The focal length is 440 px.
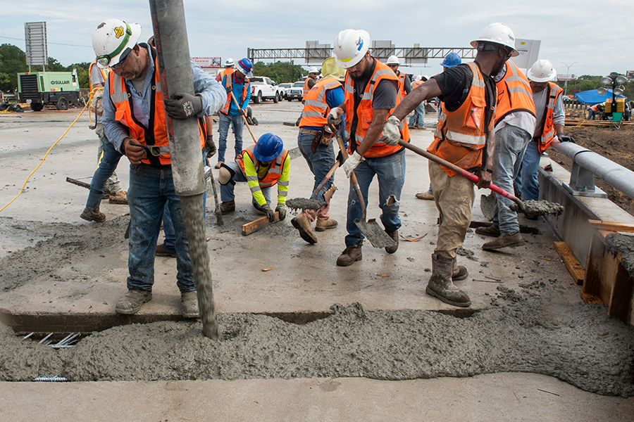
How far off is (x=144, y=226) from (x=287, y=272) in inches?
49.5

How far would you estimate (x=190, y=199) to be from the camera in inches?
99.5

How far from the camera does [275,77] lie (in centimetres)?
7319

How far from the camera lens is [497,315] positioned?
3.08 meters

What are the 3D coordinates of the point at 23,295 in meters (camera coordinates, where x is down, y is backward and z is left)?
(0.61, -3.21, 2.12)

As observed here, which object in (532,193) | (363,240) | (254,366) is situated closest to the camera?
(254,366)

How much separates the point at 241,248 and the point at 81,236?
5.47ft

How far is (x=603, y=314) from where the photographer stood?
117 inches

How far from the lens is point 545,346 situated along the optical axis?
9.04 ft

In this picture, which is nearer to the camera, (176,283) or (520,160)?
(176,283)

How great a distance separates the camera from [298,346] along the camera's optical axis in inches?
108

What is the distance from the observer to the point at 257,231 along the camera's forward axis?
16.0 ft

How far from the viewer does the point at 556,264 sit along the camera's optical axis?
405 centimetres

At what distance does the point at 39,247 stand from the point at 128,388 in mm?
2416

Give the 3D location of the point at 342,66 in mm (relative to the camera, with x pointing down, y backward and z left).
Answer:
(-1191, -3660, -211)

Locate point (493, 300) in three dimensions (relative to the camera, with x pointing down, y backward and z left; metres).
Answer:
(0.66, -3.27, -1.30)

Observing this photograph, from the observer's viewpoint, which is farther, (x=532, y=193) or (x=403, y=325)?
(x=532, y=193)

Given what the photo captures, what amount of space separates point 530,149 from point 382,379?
3880mm

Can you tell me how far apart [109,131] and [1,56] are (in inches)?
2668

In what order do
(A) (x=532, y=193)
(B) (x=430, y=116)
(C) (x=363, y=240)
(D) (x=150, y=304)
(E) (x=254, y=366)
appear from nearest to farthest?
(E) (x=254, y=366) < (D) (x=150, y=304) < (C) (x=363, y=240) < (A) (x=532, y=193) < (B) (x=430, y=116)

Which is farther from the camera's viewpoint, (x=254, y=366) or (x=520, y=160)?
(x=520, y=160)

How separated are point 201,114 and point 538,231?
407cm

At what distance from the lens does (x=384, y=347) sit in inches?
108
